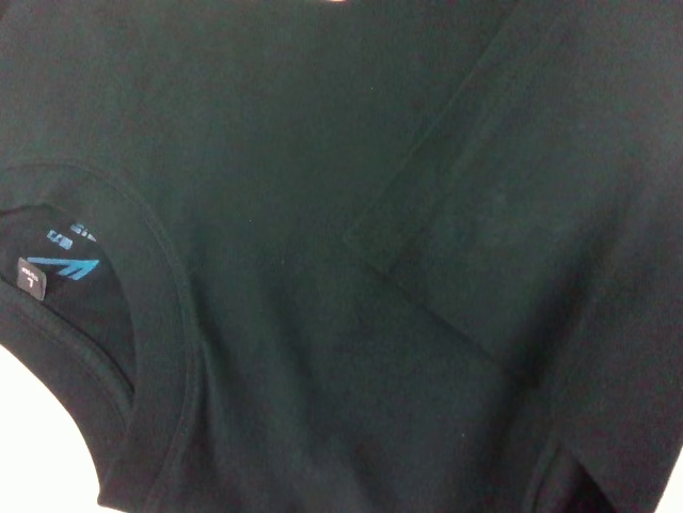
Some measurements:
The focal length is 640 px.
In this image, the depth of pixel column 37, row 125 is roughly 0.311 meters.
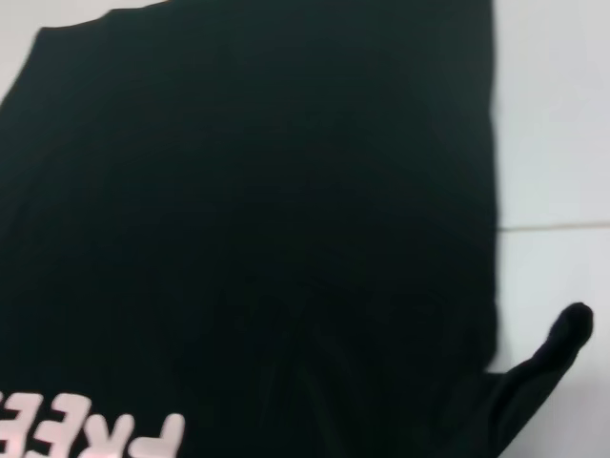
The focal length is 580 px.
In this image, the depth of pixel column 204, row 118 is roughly 0.517 meters.
